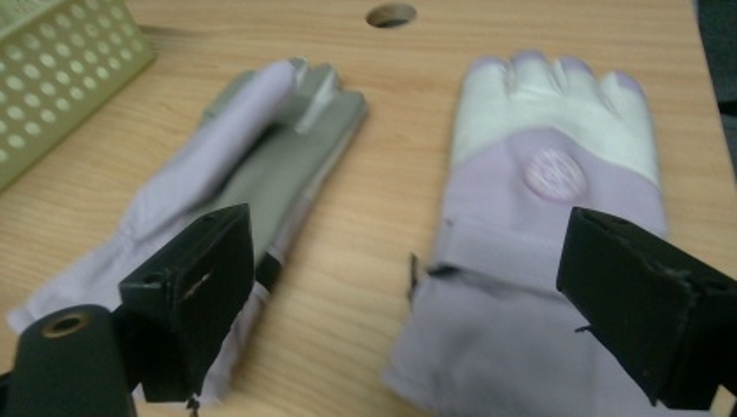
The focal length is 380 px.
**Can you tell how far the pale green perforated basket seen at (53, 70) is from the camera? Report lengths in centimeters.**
29.7 cm

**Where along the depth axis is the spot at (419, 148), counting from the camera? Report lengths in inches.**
10.0 in

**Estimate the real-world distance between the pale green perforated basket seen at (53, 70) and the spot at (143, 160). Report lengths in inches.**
4.2 in

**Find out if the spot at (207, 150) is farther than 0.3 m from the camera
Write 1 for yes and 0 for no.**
0

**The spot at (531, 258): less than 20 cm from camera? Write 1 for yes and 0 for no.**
1

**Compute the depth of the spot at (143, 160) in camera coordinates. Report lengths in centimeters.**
28.8 cm

